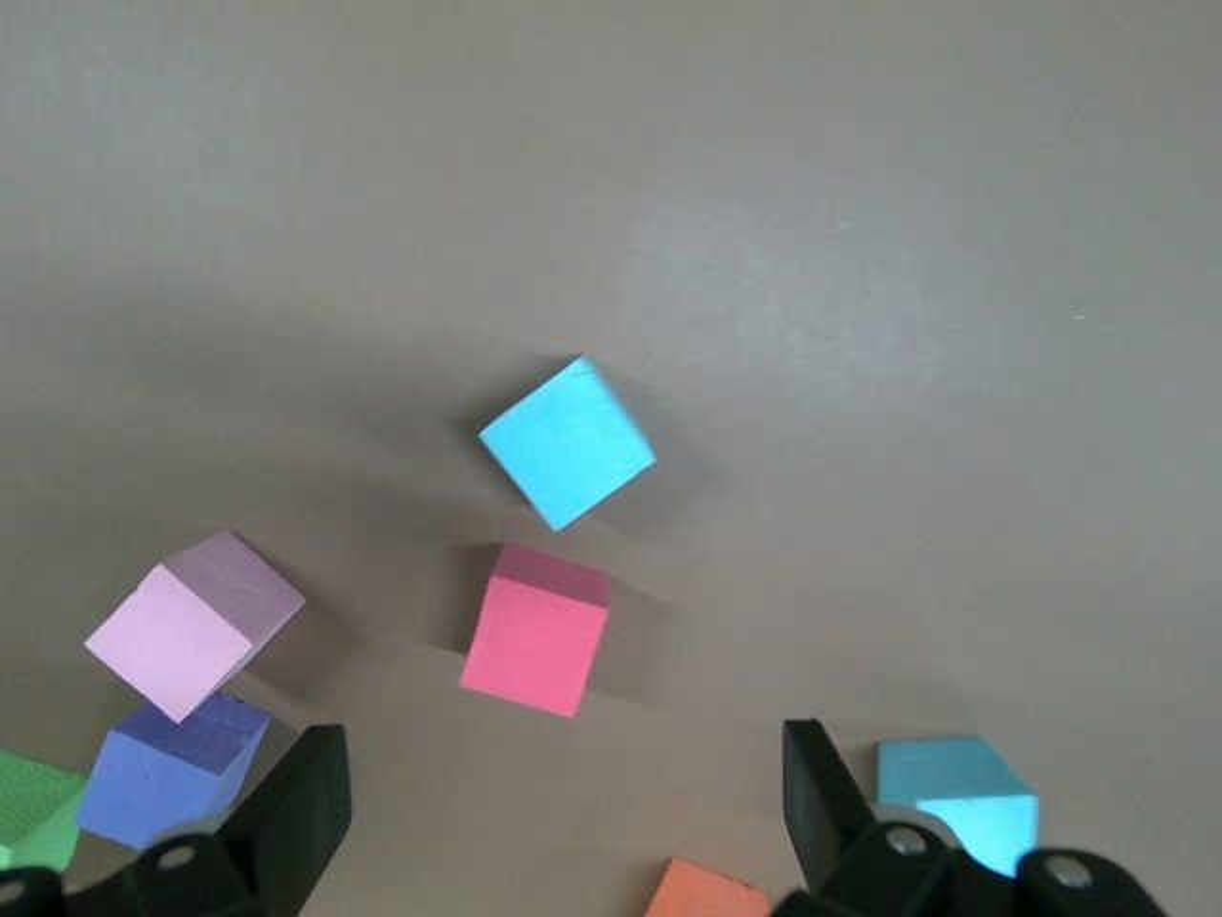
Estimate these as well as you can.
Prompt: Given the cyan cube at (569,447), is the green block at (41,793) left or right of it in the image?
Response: Left

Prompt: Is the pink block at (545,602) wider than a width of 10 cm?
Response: No

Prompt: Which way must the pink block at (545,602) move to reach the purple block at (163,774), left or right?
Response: Left

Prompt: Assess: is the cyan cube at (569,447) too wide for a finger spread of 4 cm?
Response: Yes

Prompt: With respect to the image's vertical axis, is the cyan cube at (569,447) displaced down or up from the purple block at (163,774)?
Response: Up

